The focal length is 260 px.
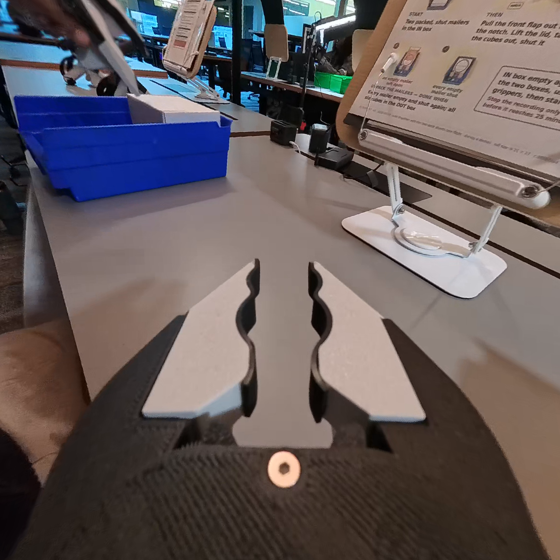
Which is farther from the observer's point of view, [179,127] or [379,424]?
[179,127]

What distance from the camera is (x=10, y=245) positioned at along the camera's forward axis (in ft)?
4.70

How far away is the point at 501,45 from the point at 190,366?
0.39 m

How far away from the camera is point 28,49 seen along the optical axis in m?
1.75

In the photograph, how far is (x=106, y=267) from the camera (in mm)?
309

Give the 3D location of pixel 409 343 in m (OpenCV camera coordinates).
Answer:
(0.041, 0.020, 0.082)

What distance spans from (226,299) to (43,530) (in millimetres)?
70

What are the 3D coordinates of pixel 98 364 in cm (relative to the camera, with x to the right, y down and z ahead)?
(-14.8, 7.0, 21.8)

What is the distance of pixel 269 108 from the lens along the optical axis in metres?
3.17

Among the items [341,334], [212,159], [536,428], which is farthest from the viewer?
[212,159]

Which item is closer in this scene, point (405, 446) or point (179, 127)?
point (405, 446)

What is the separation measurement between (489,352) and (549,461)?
10.0cm

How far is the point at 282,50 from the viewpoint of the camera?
93.15 inches

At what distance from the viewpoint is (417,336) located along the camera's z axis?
277 millimetres

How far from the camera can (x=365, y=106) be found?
346 millimetres

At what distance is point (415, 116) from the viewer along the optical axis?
1.001 feet

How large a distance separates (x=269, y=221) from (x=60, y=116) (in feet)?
1.40

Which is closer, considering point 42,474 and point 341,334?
point 341,334

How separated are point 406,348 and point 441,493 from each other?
40 millimetres

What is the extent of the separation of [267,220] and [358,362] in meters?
0.38

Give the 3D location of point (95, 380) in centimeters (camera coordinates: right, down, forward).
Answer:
(-14.4, 7.9, 20.8)

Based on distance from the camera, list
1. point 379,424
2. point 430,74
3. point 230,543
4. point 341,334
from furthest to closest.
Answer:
point 430,74 → point 341,334 → point 379,424 → point 230,543

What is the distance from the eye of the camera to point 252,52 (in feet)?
13.14
